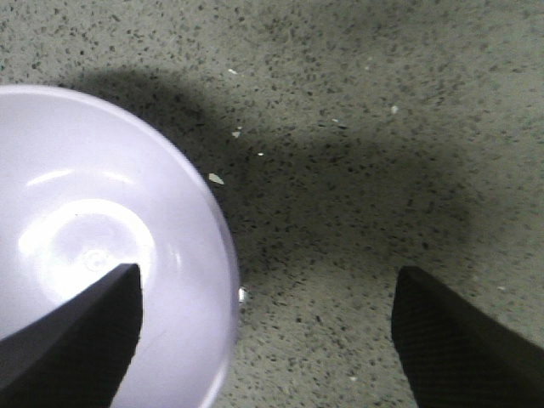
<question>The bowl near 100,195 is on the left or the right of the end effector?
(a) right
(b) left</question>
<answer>b</answer>
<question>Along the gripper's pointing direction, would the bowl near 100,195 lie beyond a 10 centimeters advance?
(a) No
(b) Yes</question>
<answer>a</answer>
